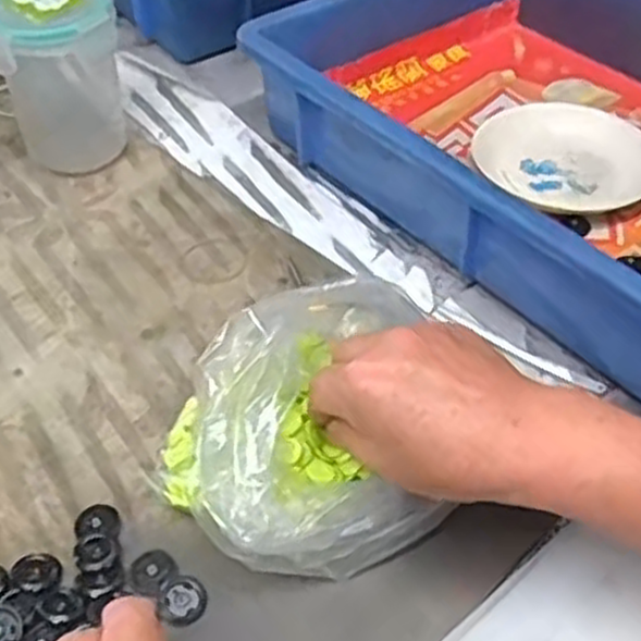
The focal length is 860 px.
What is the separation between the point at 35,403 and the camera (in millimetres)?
433

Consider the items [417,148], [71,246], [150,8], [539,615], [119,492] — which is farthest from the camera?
[150,8]

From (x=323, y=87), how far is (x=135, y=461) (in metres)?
0.243

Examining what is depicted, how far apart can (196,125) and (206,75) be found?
2.78 inches

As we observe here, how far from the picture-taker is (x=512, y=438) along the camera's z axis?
32.0 centimetres

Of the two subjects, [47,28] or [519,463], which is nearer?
[519,463]

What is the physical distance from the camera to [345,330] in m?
0.398

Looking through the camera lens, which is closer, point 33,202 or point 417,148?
point 417,148

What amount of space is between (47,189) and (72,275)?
8.4 centimetres

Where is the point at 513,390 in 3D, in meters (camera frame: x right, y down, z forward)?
(0.075, 0.027, 0.334)

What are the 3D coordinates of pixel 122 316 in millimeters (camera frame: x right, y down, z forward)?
(-110, -2, 479)

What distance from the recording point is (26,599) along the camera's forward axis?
14.08 inches

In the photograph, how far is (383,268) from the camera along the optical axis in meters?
0.514

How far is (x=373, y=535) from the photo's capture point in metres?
0.362

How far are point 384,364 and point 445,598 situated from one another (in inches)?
4.16

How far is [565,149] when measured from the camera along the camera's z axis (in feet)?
1.866

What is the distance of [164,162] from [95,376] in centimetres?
18.4

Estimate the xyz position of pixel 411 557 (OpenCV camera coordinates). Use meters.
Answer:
(0.040, 0.104, 0.376)

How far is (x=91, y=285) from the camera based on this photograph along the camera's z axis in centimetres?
49.5

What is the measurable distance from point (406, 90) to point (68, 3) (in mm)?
249

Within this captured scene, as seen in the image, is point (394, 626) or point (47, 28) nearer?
point (394, 626)

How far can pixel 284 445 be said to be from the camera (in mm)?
400

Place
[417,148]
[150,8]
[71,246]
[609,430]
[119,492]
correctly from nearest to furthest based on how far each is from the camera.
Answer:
[609,430] → [119,492] → [417,148] → [71,246] → [150,8]
